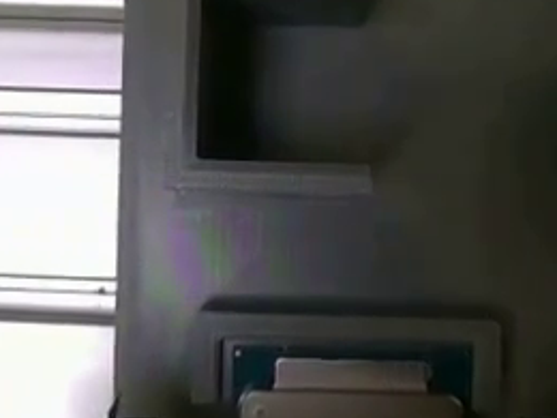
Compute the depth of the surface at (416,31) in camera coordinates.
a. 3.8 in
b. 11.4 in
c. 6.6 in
c
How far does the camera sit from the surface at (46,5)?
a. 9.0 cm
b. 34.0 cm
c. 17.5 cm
c
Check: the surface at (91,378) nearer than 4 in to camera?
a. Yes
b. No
b
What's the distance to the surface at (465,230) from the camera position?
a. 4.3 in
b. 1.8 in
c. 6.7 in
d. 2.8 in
c
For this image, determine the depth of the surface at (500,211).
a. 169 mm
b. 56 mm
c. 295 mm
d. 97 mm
a
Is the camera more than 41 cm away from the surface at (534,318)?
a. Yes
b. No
b
